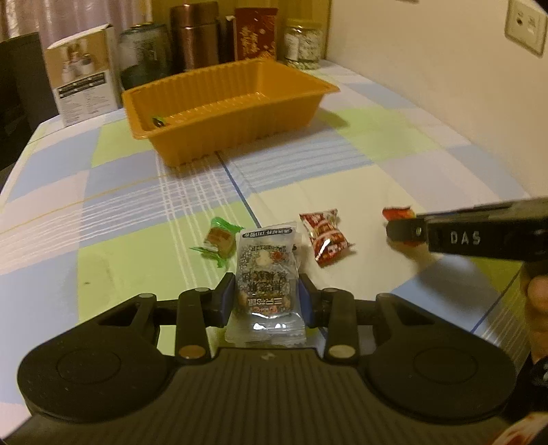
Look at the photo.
please estimate depth for the red-and-white snack at pixel (325,240)
Report lengths in millimeters.

206 mm

Report the depth value at the point at (289,185). Report lengths in millimeters.

273 mm

Need the closer of the red tin at pixel (255,34) and the white box at pixel (84,89) to the camera.

the white box

please estimate depth for the green-wrapped candy at pixel (219,241)
Report lengths in millimeters.

203 mm

Measure how far the point at (71,365) and the point at (349,322) are from each other. Report lengths in millimeters.

84 mm

Find the distance between the copper canister at pixel (197,34) and the camera. Report lengths in millimeters.

429 mm

Tell me the distance between the camera and the orange plastic tray at pixel (192,137). Report lengths in millimeters.

269 mm

